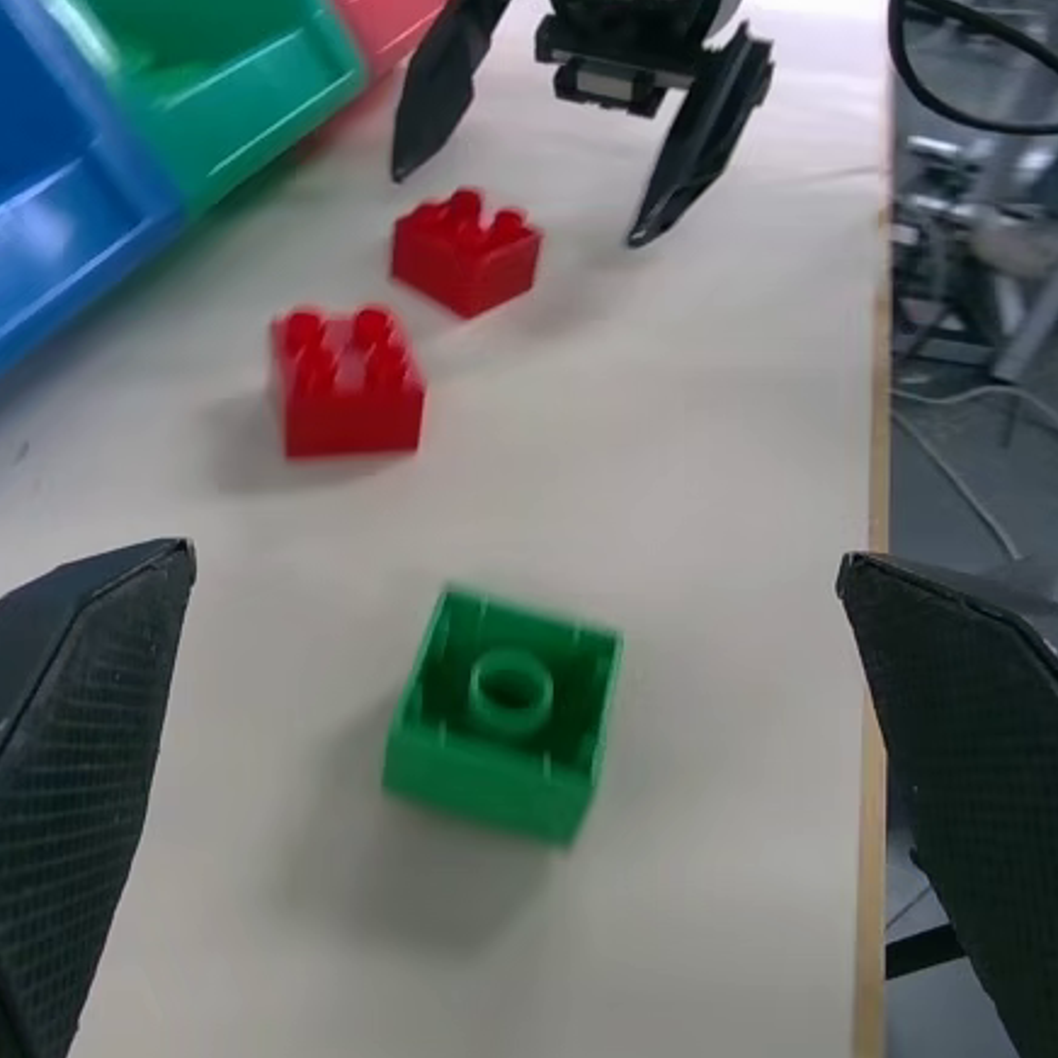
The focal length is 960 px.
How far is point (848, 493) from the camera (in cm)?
22.5
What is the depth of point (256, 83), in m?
0.277
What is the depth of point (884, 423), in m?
0.247
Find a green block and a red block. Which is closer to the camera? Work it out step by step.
Green block: pixel (496, 738), depth ≈ 15.3 cm
Red block: pixel (464, 260), depth ≈ 26.3 cm
Comparison: 15.3 < 26.3
Closer to the camera: green block
